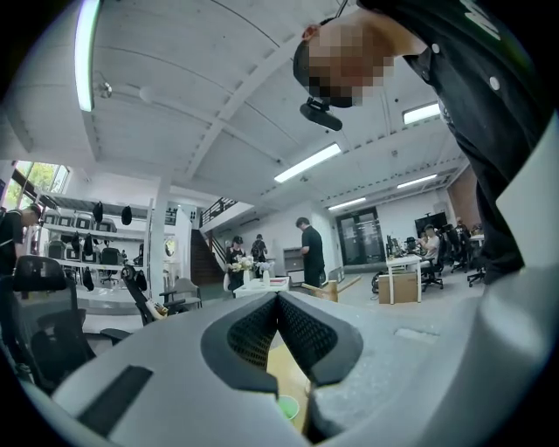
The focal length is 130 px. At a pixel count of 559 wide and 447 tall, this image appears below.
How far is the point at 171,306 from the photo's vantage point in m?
1.029

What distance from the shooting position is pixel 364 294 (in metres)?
2.732

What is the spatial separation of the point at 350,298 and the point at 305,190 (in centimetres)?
310.9

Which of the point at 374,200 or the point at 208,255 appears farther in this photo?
the point at 208,255

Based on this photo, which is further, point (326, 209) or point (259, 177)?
point (326, 209)

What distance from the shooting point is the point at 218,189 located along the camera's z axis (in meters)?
2.941

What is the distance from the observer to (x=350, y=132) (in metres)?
1.778

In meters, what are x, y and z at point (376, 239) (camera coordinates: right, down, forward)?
(4.097, 0.617, 4.822)

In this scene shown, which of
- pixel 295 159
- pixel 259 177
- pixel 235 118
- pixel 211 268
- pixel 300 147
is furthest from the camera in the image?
pixel 211 268

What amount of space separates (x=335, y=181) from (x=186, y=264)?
5.287 meters

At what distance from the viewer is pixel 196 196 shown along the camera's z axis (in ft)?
23.987

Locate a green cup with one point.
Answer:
(288,407)

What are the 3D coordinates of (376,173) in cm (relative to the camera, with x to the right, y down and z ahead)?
(258.9, -139.0, 295.8)

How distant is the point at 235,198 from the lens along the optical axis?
3.276 m

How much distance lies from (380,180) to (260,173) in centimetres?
349.4

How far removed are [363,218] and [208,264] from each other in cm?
705.3

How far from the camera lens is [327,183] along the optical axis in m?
3.472

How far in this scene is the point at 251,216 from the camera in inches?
208.71
